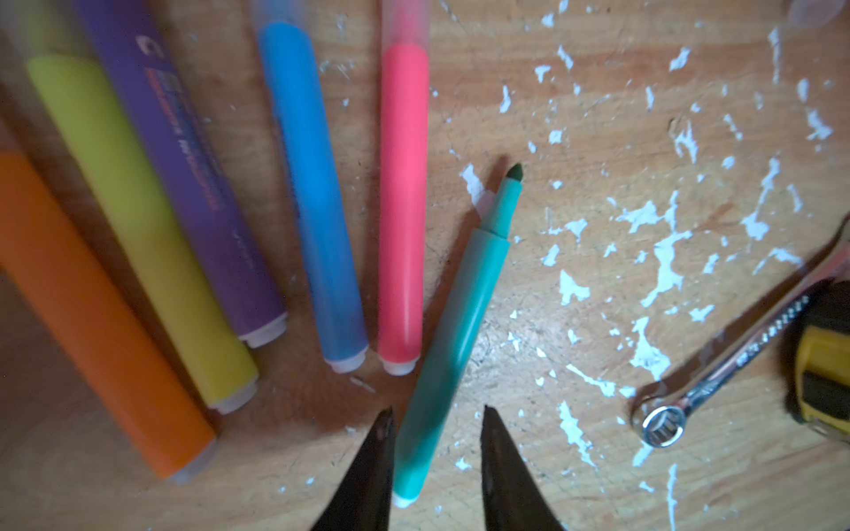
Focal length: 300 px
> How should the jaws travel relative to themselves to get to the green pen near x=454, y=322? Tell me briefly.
The green pen near x=454, y=322 is 9 millimetres right, 21 millimetres up and 22 millimetres forward.
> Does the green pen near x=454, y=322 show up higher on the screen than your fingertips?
Yes.
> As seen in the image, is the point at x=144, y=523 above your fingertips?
No.
